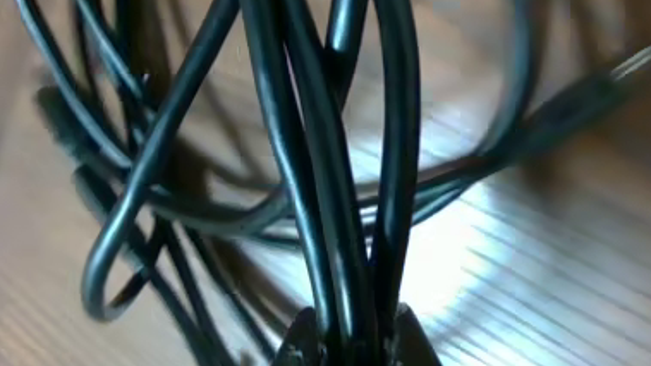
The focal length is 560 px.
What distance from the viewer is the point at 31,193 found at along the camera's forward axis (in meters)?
0.211

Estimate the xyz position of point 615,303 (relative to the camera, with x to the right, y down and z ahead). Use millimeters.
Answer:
(63, 26, 120)

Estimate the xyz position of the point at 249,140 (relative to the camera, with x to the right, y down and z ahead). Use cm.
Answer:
(-2.1, -1.2, 15.6)

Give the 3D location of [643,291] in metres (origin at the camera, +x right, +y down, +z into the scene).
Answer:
(0.068, 0.023, 0.116)

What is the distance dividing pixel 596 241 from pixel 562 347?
0.027 m

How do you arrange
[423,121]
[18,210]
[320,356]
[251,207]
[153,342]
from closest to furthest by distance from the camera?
[320,356] → [423,121] → [251,207] → [153,342] → [18,210]

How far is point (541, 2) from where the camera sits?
0.367 ft

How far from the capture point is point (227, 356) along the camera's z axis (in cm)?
18.2

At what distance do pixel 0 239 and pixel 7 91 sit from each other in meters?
0.062

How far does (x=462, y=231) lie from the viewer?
13.3 centimetres

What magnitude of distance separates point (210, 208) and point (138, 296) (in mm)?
54

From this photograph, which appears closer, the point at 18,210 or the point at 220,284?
the point at 220,284

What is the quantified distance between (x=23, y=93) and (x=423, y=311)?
15.7 centimetres

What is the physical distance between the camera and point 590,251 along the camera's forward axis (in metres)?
0.119

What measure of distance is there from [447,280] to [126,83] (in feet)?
0.358

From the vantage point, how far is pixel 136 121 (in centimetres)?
17.1

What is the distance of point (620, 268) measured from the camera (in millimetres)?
117

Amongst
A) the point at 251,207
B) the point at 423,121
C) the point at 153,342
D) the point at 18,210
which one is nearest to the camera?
the point at 423,121

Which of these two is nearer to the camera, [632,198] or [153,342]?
[632,198]

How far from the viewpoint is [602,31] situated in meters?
0.108

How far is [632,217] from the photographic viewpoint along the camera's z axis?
0.373 ft

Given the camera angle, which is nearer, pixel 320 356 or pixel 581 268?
pixel 320 356
